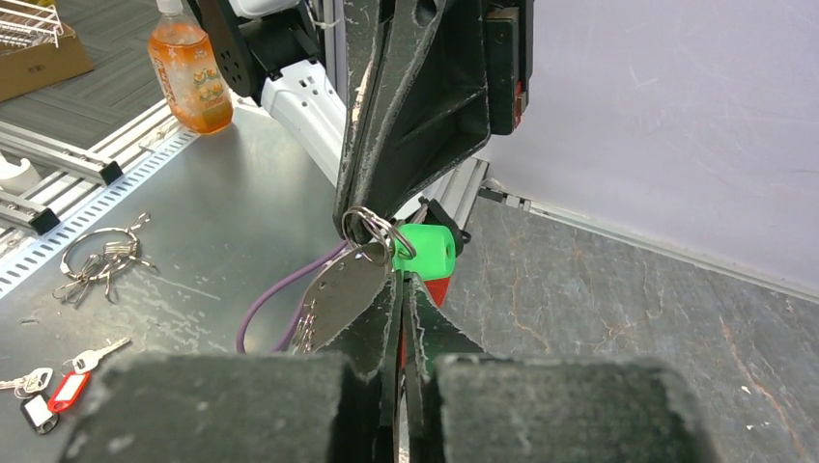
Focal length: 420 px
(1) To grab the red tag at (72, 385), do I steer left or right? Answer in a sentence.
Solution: To reach the red tag at (72, 385), the hand has to go left.
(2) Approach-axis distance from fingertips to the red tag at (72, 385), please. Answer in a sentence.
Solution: Measured along the approach axis, the fingertips are short of the red tag at (72, 385) by 61 millimetres.
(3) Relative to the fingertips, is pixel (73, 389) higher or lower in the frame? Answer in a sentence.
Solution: In the frame, pixel (73, 389) appears lower than the fingertips.
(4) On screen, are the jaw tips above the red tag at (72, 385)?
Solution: Yes.
